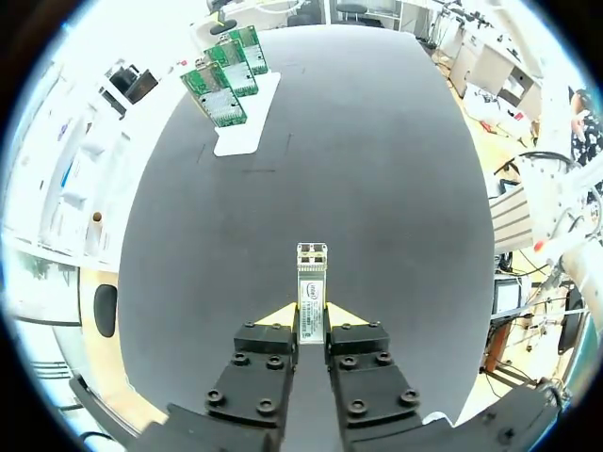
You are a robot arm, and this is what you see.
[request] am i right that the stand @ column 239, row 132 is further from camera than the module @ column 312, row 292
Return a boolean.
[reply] True
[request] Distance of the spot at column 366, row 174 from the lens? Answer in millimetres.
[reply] 247 mm
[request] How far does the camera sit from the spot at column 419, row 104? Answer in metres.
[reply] 0.275 m
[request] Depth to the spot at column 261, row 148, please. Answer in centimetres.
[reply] 28.0 cm
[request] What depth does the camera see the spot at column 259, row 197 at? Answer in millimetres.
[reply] 258 mm
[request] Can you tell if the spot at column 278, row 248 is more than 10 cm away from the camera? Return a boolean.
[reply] True
